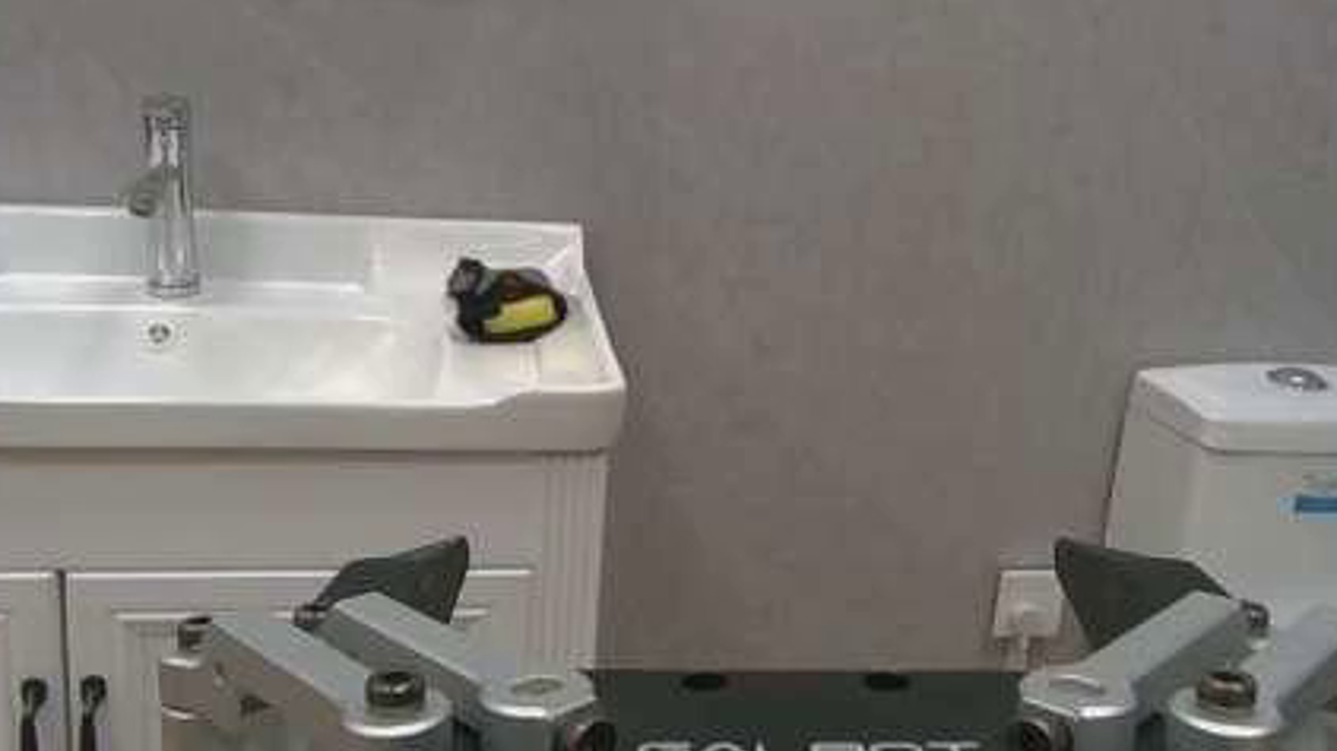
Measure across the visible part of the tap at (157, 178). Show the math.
Real size ≈ 19.6 cm
Opposite edges: (153, 96), (165, 295)
Size in pixels = √((165 − 153)² + (295 − 96)²) = 199 px
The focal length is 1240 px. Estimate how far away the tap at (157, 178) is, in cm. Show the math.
Distance from the camera = focal length × real size / size in pixels = 1240 × 19.6 / 199 = 122.1 cm
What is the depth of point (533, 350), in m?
1.124
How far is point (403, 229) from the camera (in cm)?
129.1
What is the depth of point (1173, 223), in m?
1.480
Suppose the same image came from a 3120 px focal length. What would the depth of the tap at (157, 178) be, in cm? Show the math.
Distance from the camera = focal length × real size / size in pixels = 3120 × 19.6 / 199 = 307.3 cm
